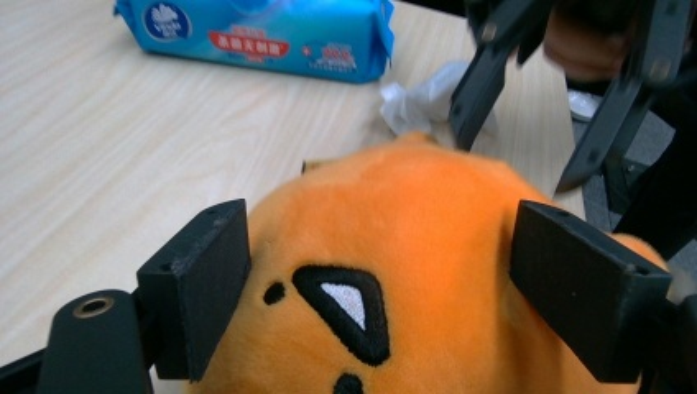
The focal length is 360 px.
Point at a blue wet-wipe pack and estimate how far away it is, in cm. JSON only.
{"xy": [323, 38], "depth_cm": 26.8}
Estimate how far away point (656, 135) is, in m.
1.46
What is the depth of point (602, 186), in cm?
123.4
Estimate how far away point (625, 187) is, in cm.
123.4
